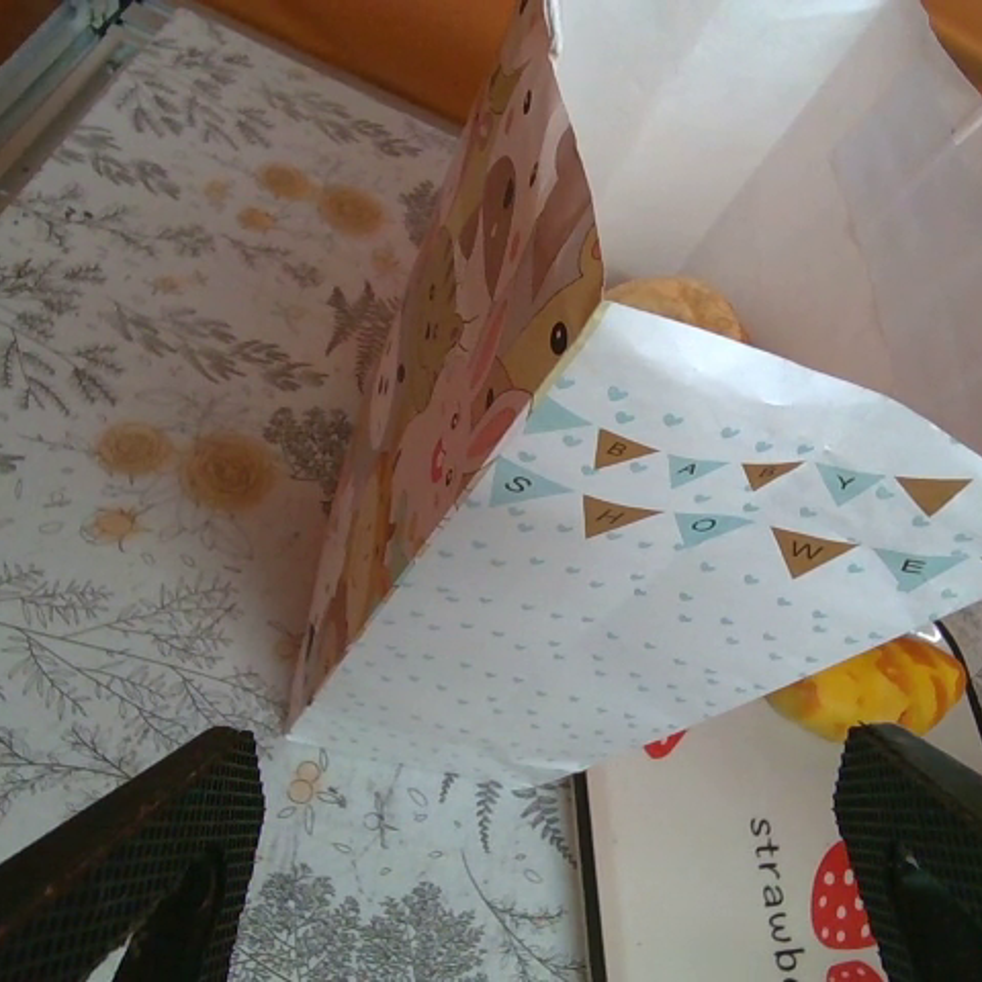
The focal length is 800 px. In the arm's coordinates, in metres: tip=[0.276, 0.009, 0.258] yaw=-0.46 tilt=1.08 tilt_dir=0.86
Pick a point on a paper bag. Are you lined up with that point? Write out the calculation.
Paper bag: pixel (698, 530)
Going straight down, the gripper lands at: (268, 918)
Gap right in the picture: about 0.050 m
Gap up in the picture: about 0.059 m
Picture right, in the arm's axes = (cos(yaw), sin(yaw)) = (cos(-0.46), sin(-0.46)) = (0.896, -0.444)
Picture up, in the arm's axes = (-sin(yaw), cos(yaw)) = (0.444, 0.896)
Move = gap right * picture right + gap up * picture up = 0.050 * (0.896, -0.444) + 0.059 * (0.444, 0.896) = (0.071, 0.031) m
New position = tip + move = (0.276, 0.009) + (0.071, 0.031) = (0.347, 0.040) m
Distance to move = sqrt(0.071^2 + 0.031^2) = 0.077 m
Lined up (within 0.02 m)? 0.077 >= 0.02, so no
